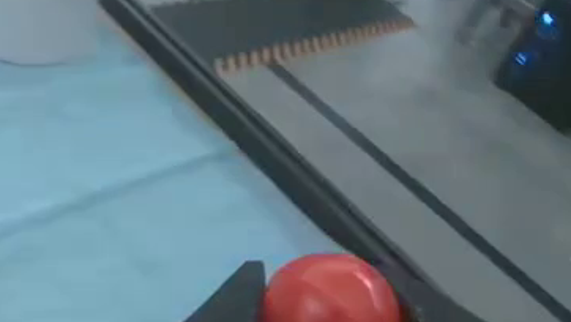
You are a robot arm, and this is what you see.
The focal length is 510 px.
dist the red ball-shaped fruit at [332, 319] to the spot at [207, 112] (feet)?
approx. 1.0 ft
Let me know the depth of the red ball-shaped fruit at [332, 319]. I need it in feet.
approx. 0.3 ft
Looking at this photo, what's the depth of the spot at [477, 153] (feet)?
approx. 7.1 ft
